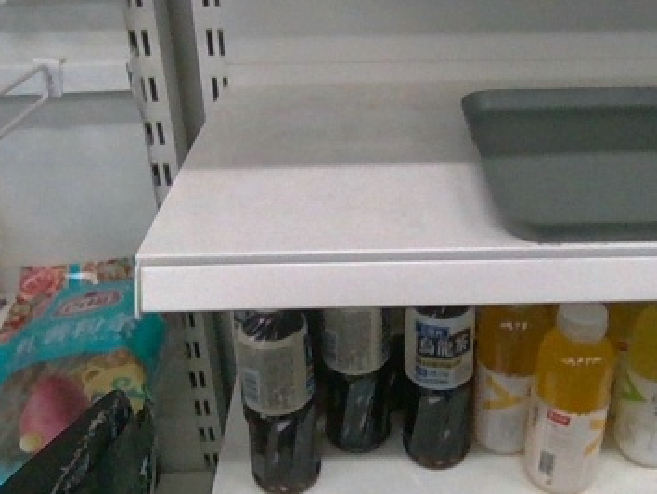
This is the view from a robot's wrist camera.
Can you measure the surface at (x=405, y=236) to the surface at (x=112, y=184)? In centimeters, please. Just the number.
45.8
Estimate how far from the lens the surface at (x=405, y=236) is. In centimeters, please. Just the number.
48.5
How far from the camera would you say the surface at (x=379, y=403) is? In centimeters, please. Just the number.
69.6
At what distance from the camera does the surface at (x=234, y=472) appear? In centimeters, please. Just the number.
71.2
